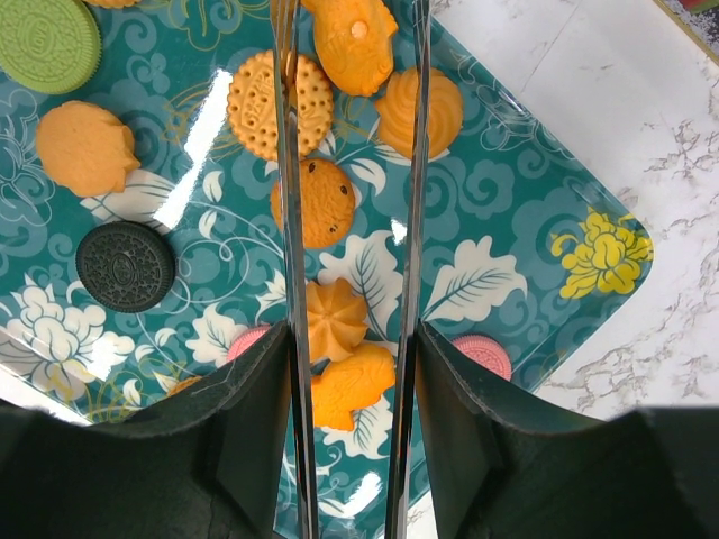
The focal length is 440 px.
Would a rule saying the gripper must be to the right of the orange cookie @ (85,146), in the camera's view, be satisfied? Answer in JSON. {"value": "yes"}
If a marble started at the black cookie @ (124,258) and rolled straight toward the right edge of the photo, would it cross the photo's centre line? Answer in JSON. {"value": "yes"}
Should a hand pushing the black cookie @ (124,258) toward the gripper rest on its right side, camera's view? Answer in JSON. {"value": "no"}
